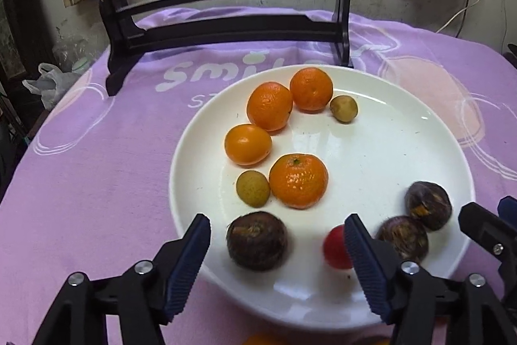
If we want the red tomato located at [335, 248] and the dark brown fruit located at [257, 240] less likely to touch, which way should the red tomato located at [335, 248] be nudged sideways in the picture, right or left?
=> right
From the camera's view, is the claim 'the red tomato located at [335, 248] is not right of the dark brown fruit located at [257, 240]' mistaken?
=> yes
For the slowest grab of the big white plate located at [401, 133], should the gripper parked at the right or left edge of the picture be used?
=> left
